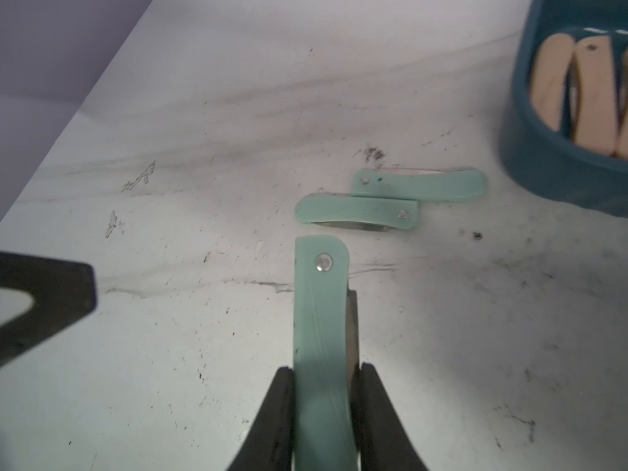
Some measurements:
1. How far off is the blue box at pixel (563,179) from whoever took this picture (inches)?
5.7 inches
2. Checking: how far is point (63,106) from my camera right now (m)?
0.367 metres
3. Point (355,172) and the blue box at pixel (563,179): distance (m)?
0.134 metres
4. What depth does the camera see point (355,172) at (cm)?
22.3 centimetres
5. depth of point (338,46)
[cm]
26.9 centimetres
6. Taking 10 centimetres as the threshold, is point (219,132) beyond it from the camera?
yes
